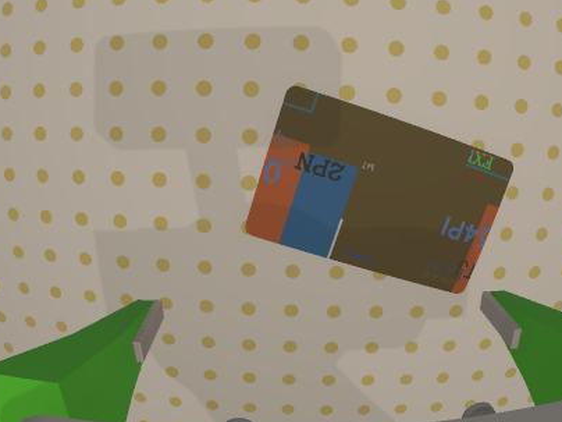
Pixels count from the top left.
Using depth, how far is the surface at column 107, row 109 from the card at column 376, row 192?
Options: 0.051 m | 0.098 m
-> 0.098 m
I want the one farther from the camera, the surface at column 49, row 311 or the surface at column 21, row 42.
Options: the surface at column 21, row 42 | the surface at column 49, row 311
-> the surface at column 49, row 311
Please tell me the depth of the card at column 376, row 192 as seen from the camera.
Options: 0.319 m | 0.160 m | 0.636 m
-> 0.160 m
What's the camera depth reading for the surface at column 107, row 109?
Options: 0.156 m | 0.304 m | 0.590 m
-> 0.156 m
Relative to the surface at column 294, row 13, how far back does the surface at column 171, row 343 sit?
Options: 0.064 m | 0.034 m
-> 0.034 m
